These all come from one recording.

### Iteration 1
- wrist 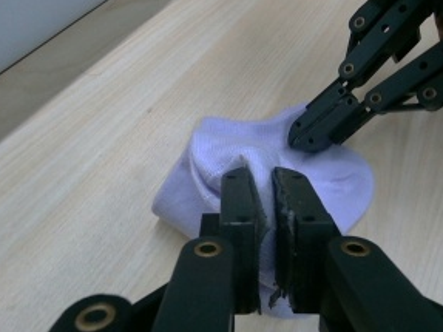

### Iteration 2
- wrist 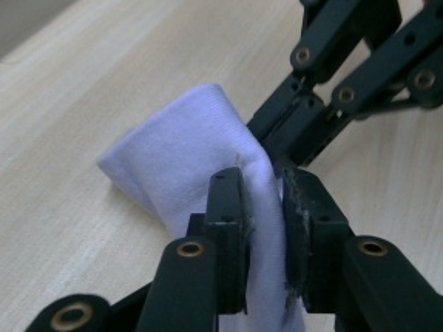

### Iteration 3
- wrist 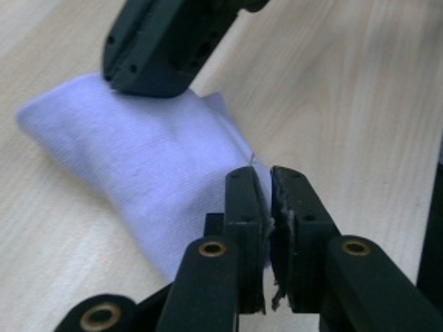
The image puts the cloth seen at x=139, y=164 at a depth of 103 millimeters.
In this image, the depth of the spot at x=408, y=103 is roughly 161 millimeters.
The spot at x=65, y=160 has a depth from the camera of 109 millimeters.
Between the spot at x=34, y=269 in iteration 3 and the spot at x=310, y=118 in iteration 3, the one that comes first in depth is the spot at x=34, y=269 in iteration 3.
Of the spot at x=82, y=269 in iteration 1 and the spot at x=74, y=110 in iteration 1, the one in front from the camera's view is the spot at x=82, y=269 in iteration 1.
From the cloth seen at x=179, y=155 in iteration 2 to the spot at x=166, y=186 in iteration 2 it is 11 millimeters.
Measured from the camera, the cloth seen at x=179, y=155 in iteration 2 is 94 millimeters away.
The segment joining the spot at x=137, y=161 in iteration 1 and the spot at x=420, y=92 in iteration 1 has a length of 137 millimeters.
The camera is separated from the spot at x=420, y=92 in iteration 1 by 142 millimeters.
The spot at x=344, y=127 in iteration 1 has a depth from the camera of 165 millimeters.
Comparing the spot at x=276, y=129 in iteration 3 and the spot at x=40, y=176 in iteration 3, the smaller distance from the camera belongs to the spot at x=40, y=176 in iteration 3.
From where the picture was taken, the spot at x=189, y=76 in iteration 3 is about 105 millimeters away.
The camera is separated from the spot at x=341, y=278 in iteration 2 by 64 millimeters.
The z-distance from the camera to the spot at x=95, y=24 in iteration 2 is 183 millimeters.
